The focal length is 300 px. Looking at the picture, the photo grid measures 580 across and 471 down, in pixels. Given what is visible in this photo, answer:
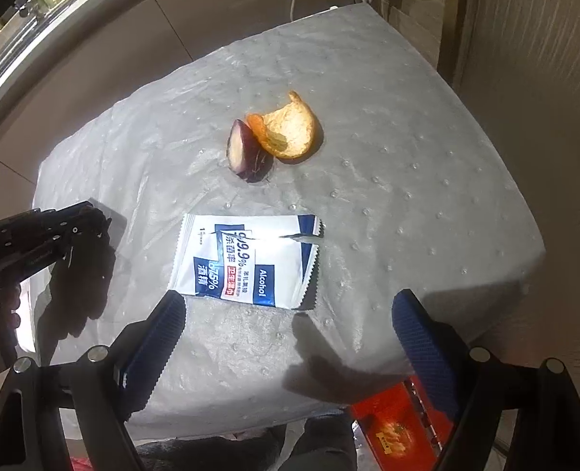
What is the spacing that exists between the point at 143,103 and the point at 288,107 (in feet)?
0.71

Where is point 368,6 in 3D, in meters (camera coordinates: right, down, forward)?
(0.105, -0.300, 0.295)

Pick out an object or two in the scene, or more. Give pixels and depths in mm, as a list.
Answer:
- torn alcohol wipe packet (248, 259): 217 mm
- curled orange peel (289, 129): 235 mm

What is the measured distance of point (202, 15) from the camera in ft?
1.10

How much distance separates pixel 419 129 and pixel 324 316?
16.9 cm

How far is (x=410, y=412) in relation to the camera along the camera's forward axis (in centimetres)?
54.8

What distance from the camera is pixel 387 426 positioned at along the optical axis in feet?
1.83

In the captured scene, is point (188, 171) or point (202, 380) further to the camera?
point (188, 171)

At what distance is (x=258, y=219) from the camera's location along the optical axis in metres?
0.23

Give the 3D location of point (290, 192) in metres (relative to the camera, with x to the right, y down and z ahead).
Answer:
(0.000, -0.033, 0.230)

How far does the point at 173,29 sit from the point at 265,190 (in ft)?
1.07

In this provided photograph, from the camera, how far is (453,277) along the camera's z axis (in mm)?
181

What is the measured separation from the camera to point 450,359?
0.232 feet

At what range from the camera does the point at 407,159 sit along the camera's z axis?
21.6 cm

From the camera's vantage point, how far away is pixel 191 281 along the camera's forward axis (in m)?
0.22

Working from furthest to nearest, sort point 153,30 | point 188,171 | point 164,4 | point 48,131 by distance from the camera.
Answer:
point 48,131, point 153,30, point 164,4, point 188,171

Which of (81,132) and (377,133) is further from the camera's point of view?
(81,132)

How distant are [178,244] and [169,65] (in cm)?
33.8
